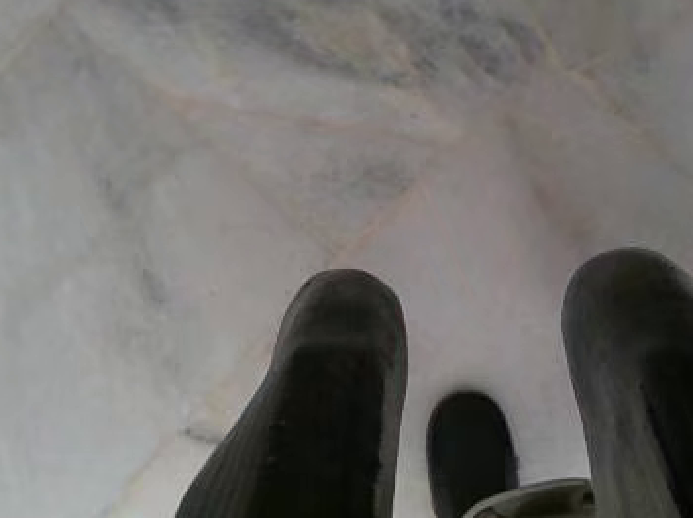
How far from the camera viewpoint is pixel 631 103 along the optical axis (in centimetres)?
67.1

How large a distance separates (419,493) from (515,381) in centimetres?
12.0

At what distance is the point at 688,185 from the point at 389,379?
63.5cm

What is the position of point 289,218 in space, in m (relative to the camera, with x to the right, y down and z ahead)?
(-0.045, -0.033, 0.669)

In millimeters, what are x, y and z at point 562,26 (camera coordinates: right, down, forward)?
(187, -202, 678)

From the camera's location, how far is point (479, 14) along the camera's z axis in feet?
2.210

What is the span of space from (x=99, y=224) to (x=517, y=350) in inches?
14.16

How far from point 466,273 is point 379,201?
93 millimetres

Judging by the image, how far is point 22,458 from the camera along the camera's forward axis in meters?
0.678

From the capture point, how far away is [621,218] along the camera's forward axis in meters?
0.640

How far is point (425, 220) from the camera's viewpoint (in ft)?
2.156

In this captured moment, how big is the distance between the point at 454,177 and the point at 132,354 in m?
0.301

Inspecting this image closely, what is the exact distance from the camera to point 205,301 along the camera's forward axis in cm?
67.1

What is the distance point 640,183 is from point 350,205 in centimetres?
24.2

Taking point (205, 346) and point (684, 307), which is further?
point (205, 346)

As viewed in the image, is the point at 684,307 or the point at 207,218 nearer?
the point at 684,307

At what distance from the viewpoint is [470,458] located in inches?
23.96

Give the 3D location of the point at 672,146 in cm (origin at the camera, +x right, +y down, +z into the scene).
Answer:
(28.2, -9.8, 66.6)

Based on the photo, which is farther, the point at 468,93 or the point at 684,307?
the point at 468,93

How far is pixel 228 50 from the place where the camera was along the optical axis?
0.687 metres

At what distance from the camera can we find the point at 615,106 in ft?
2.205
